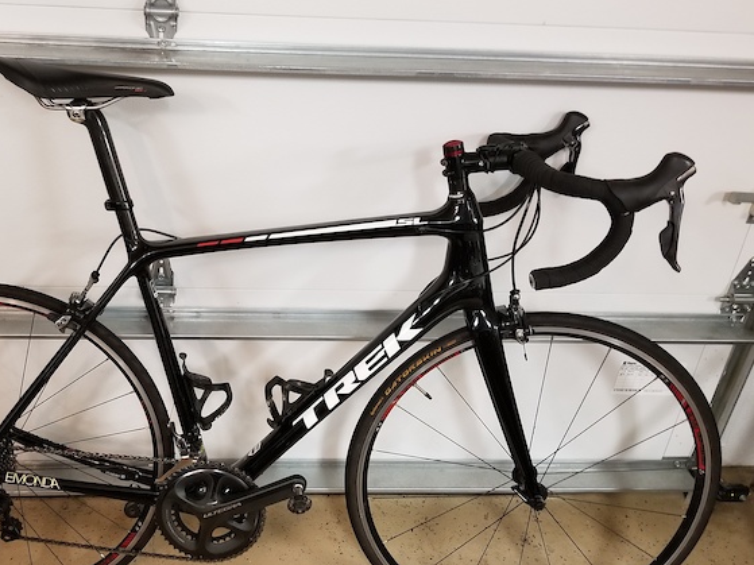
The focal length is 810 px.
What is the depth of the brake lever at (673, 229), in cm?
111.7
